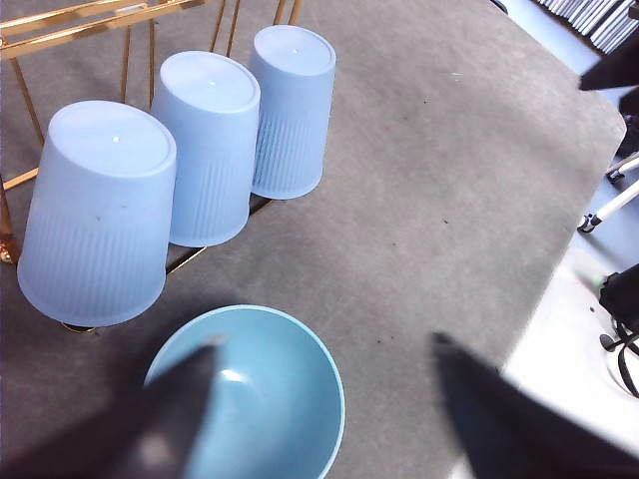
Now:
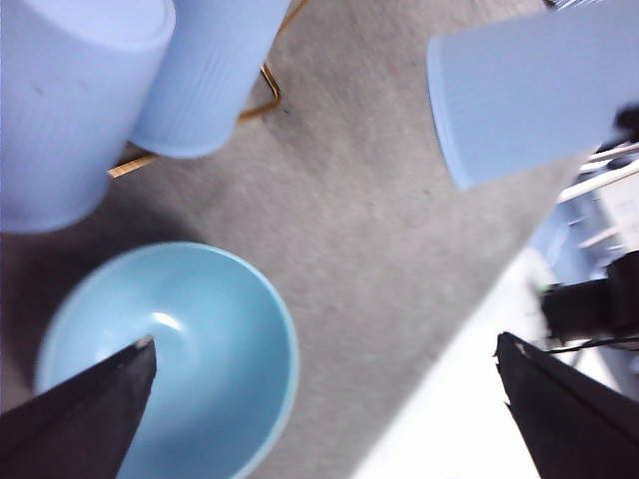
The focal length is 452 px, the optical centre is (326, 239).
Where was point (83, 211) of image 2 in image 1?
[149, 300]
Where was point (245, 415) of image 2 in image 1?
[310, 442]
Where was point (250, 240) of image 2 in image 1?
[290, 299]
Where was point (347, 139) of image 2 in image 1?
[359, 195]
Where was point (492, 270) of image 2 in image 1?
[536, 276]
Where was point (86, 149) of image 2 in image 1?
[138, 250]
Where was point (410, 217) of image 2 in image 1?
[436, 245]
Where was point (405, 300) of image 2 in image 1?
[450, 321]
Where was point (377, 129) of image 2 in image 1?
[385, 180]
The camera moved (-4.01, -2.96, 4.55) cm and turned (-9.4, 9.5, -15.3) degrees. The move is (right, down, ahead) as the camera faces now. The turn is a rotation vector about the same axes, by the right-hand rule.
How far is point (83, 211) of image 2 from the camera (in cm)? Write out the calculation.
Same point in image 1: (149, 300)
Lens distortion: small
With the camera's turn undone = (149, 300) rotated by (9.4, -9.5, 15.3) degrees = (56, 165)
Parallax in y = 165 - 211 = -46 px
Pixels from centre = 165 - 239 = -74 px
Depth = (focal length * move down - pixels from centre * move ahead) / parallax = (452 * (-2.96) - (-74) * 4.55) / (-46) = (-1337.92 - (-336.7)) / (-46) = -1001.22 / (-46) = 21.8 cm
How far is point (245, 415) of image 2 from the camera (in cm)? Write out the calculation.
Same point in image 1: (310, 442)
Lens distortion: small
With the camera's turn undone = (310, 442) rotated by (9.4, -9.5, 15.3) degrees = (195, 343)
Parallax in y = 343 - 415 = -72 px
Pixels from centre = 343 - 239 = 104 px
Depth = (focal length * move down - pixels from centre * move ahead) / parallax = (452 * (-2.96) - 104 * 4.55) / (-72) = (-1337.92 - 473.2) / (-72) = -1811.12 / (-72) = 25.2 cm
